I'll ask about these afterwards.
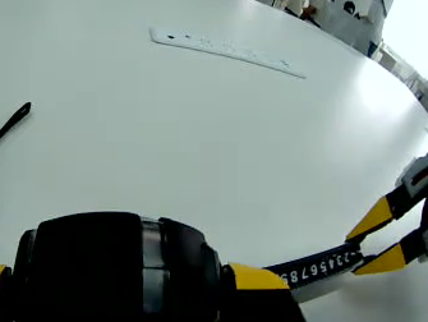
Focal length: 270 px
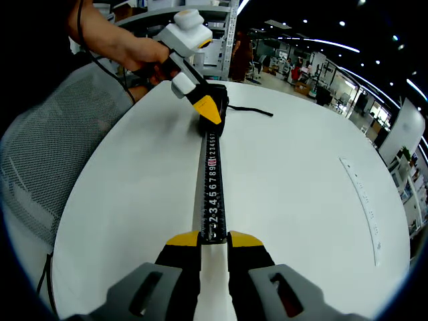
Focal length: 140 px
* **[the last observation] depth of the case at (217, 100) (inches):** 8.4
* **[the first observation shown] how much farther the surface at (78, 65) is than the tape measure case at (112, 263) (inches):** 7.2
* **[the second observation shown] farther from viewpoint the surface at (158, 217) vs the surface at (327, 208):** surface at (327, 208)
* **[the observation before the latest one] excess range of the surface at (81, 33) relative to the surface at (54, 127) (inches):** 4.5
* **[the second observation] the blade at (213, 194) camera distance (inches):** 5.6
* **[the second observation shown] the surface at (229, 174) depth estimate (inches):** 7.8
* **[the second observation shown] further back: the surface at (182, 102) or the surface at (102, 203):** surface at (182, 102)
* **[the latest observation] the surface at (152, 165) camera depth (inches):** 7.7
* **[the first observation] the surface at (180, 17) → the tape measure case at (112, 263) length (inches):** 19.7
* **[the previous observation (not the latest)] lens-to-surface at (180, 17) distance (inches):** 18.3
